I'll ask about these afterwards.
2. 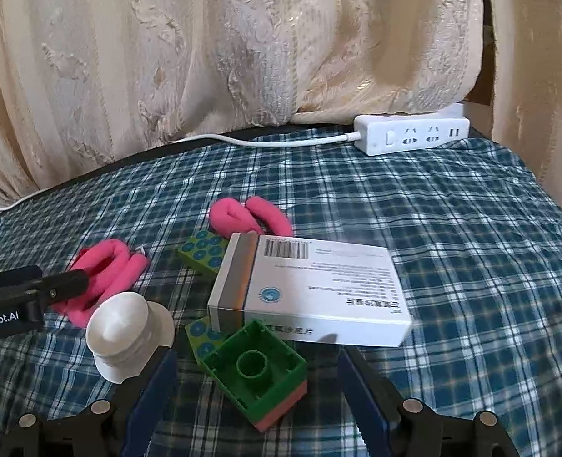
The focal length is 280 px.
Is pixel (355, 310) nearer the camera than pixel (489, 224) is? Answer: yes
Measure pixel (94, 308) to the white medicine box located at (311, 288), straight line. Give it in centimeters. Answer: 15.5 cm
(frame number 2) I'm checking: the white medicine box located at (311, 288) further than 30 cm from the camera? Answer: no
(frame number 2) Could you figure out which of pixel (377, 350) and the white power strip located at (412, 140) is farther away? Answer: the white power strip located at (412, 140)
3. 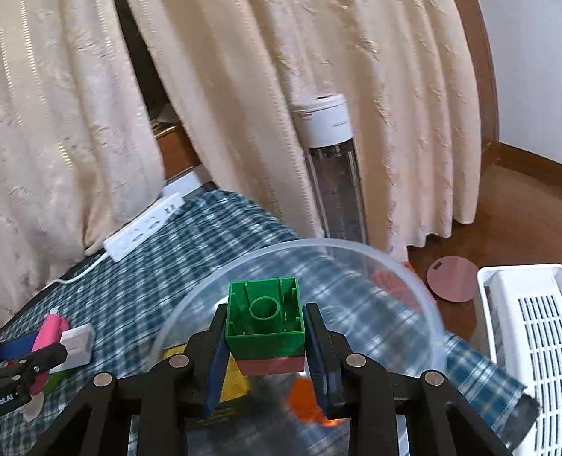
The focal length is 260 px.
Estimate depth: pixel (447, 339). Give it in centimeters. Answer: 15.5 cm
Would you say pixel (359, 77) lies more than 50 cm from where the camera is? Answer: yes
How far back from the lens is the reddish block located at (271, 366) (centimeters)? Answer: 10.7 cm
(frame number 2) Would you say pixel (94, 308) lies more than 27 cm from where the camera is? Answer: no
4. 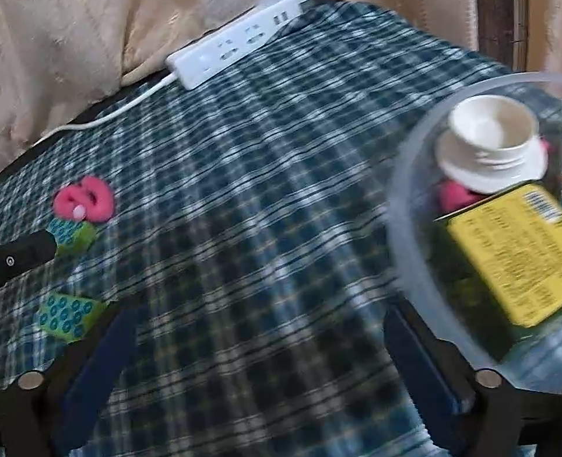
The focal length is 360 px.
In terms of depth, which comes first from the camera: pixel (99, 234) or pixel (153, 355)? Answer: pixel (153, 355)
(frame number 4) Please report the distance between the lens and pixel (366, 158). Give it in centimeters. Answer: 23.4 cm
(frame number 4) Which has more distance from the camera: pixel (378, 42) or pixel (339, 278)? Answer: pixel (378, 42)
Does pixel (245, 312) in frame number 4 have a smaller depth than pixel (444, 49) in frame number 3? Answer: yes
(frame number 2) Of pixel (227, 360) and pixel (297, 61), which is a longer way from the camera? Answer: pixel (297, 61)
